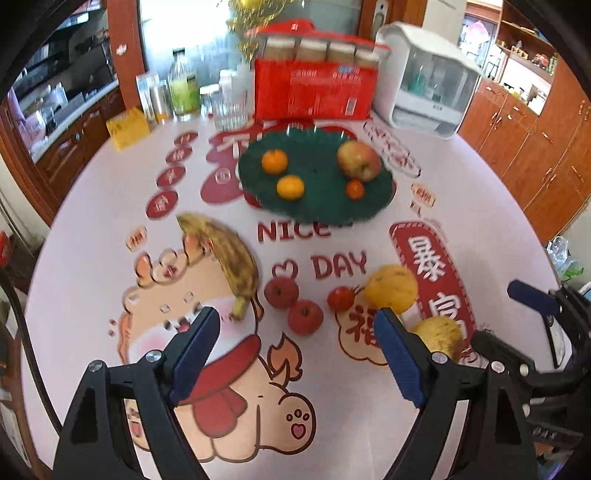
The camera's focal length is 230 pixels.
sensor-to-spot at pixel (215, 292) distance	24cm
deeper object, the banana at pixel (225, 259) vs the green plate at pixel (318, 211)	the green plate
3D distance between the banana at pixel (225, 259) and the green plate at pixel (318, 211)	14cm
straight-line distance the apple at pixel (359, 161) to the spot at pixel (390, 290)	19cm
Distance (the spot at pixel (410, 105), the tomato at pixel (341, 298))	51cm
